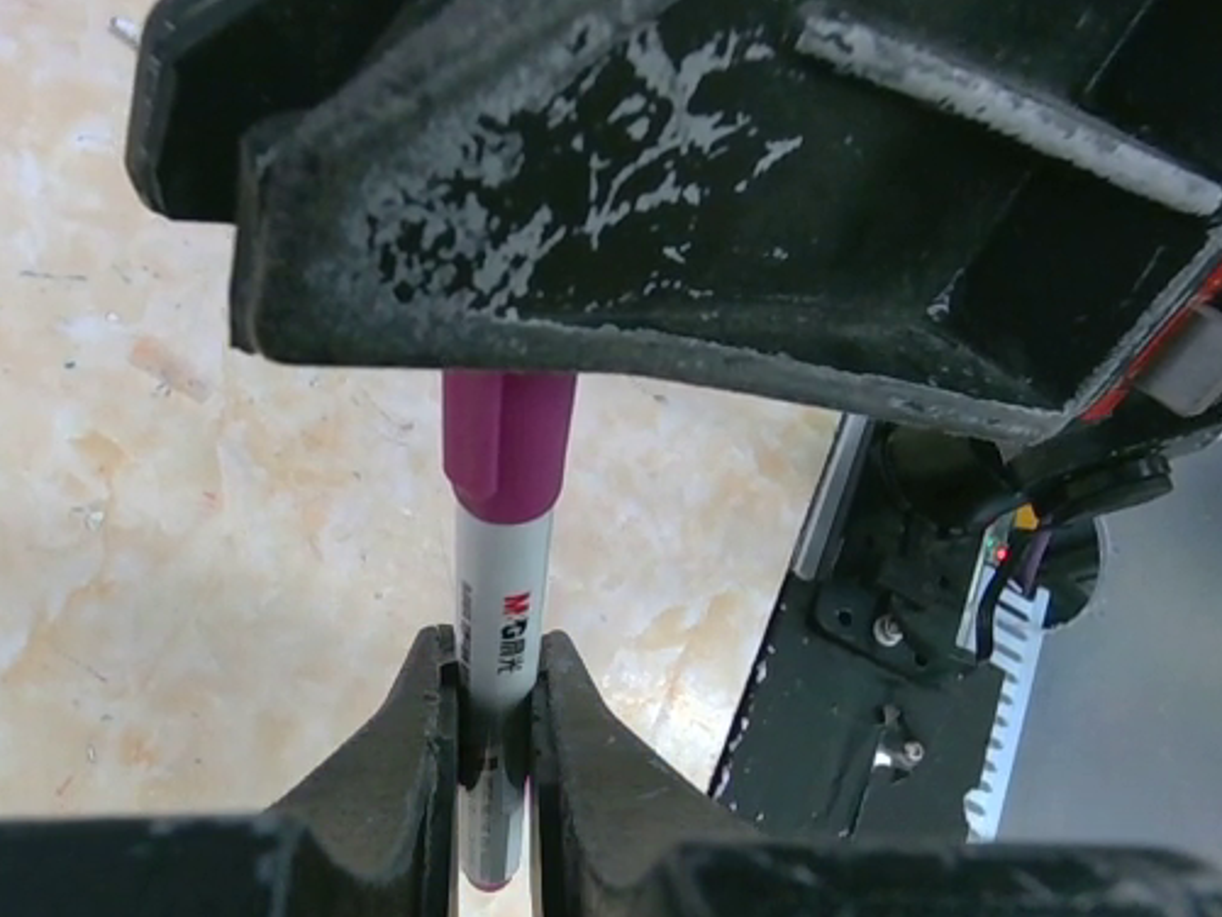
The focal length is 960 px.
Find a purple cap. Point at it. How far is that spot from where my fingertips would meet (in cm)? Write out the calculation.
Where the fingertips would meet: at (504, 656), depth ~ 14.9 cm
Purple cap: at (503, 420), depth ~ 8.6 cm
Forward = object depth - fingertip depth = 8.6 - 14.9 = -6.3 cm
Right of the fingertips ~ 0.0 cm
Down from the fingertips ~ -2.9 cm
Total distance = sqrt(forward**2 + right**2 + down**2) = sqrt((-6.3)**2 + 0.0**2 + (-2.9)**2) = 6.9 cm
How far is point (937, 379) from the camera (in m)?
0.085
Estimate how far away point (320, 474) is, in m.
0.384
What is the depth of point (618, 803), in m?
0.081
